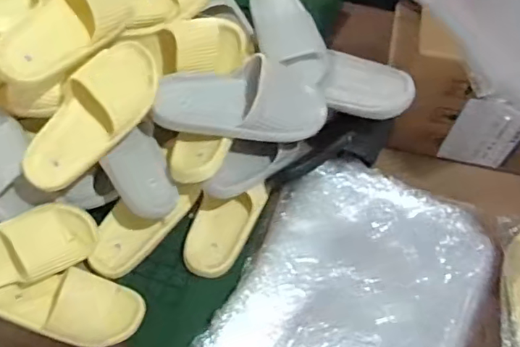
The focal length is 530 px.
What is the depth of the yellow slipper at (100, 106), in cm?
75.4
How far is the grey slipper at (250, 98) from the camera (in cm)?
83.9
